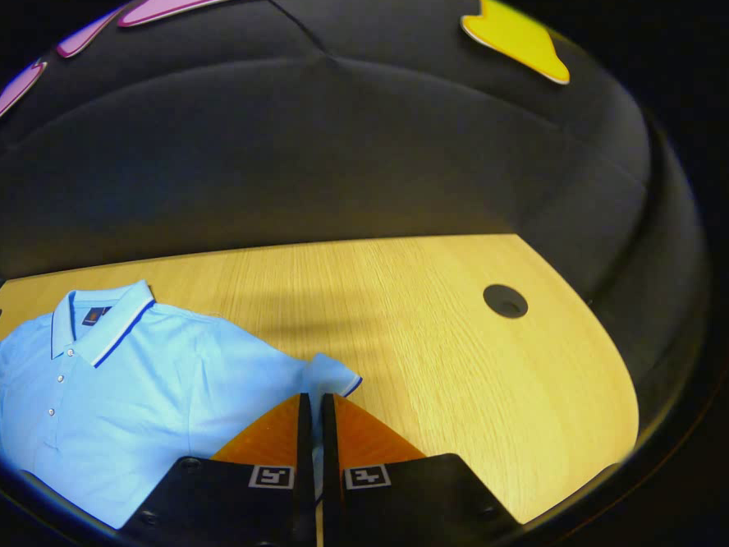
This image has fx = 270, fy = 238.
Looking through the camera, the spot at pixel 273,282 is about 247 mm away.
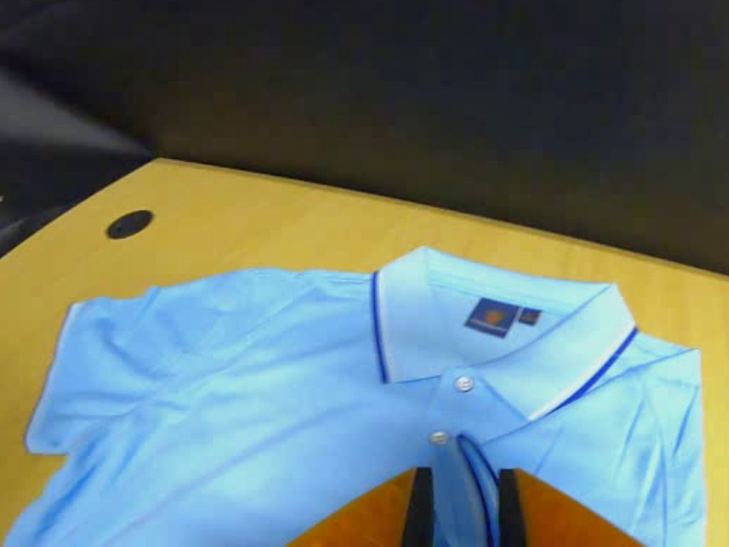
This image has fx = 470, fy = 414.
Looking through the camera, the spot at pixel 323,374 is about 261 mm away.
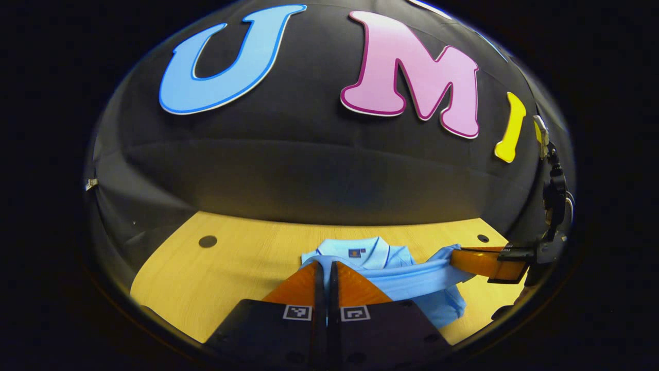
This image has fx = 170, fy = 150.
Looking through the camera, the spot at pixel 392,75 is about 197 mm away.
